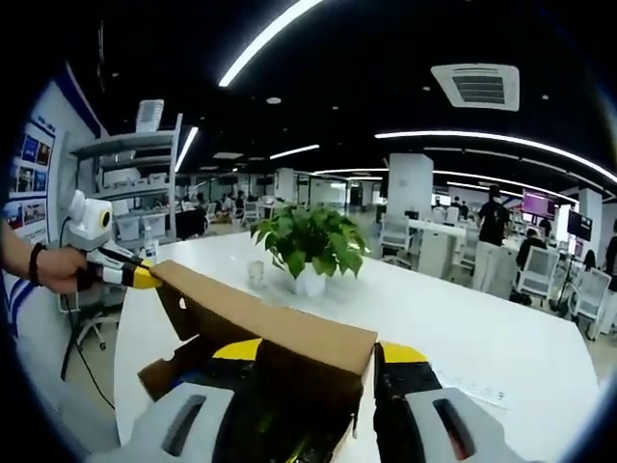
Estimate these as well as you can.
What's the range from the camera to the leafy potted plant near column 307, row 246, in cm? 58.4 centimeters
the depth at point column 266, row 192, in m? 5.919 meters
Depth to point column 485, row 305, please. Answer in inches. 22.6 inches
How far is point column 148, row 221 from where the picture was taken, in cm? 152.3 centimeters
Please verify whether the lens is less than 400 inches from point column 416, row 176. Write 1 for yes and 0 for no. 1
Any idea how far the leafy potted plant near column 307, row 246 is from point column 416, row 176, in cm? 541.0 centimeters
